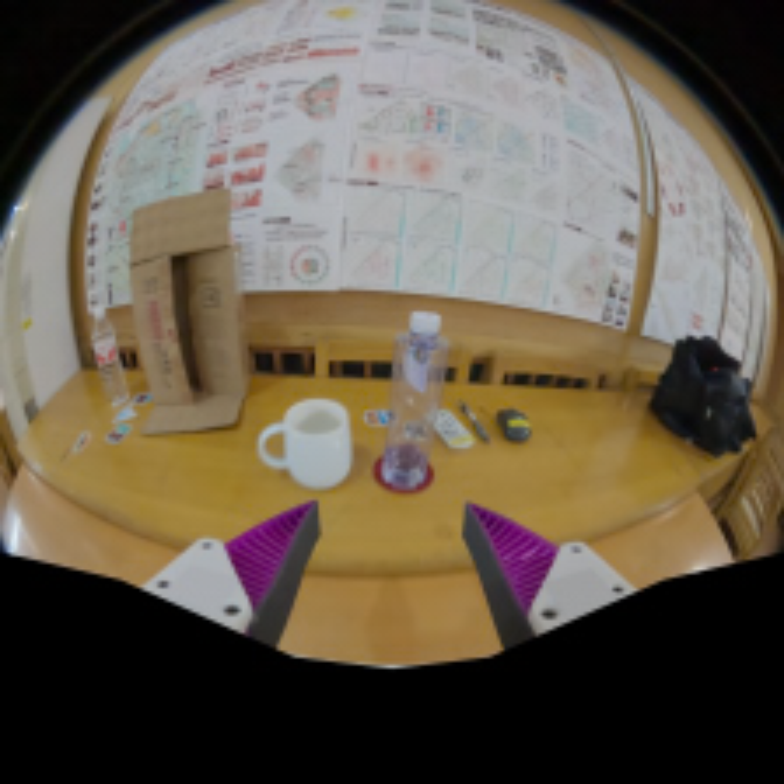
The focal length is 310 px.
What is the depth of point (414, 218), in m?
0.568
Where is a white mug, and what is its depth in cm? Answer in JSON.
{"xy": [323, 449], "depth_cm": 35.3}
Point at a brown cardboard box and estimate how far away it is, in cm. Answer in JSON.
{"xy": [190, 320], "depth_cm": 48.6}
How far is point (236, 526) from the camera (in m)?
0.315
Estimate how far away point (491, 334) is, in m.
0.721
